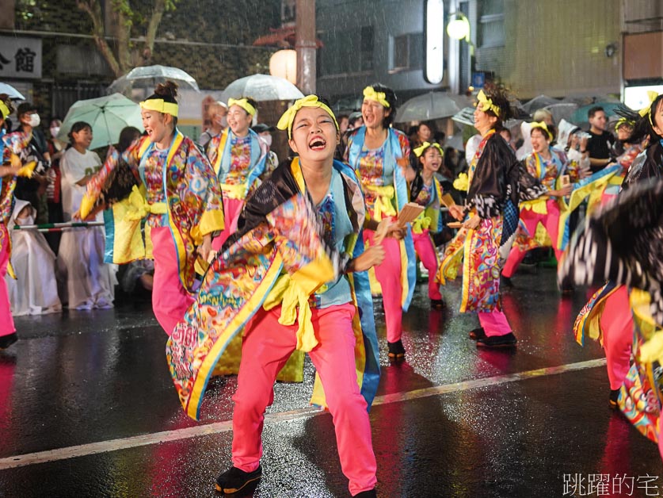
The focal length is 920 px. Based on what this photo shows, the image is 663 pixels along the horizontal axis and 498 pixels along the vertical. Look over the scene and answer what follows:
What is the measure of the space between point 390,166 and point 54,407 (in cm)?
308

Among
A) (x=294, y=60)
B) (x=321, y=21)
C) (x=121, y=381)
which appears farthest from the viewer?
(x=321, y=21)

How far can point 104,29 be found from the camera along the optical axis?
17.3 m

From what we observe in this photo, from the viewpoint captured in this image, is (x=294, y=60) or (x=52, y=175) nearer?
(x=52, y=175)

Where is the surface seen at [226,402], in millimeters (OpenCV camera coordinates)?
(-668, 979, 5869)

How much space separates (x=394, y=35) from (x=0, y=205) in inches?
920

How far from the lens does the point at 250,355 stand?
4141mm

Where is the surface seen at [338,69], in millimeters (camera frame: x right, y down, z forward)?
(241, -6073, 31129)

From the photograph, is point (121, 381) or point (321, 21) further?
point (321, 21)

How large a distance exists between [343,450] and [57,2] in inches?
706

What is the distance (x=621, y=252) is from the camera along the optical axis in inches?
115

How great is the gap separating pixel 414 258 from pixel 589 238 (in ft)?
13.7

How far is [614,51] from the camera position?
2158cm

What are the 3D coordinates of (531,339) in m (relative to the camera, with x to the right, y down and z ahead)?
(1.69, 0.76, 7.75)

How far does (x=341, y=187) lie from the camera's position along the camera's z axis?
13.7 feet

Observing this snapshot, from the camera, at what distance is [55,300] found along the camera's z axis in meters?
9.29

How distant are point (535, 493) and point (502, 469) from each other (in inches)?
13.5

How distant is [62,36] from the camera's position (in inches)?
767

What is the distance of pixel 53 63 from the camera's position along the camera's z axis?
764 inches

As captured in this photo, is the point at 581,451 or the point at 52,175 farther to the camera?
the point at 52,175

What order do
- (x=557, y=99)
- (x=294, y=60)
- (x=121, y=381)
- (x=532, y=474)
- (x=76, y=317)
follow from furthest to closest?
(x=557, y=99), (x=294, y=60), (x=76, y=317), (x=121, y=381), (x=532, y=474)

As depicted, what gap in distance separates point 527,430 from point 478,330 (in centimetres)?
247

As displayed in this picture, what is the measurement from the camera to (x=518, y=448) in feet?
16.0
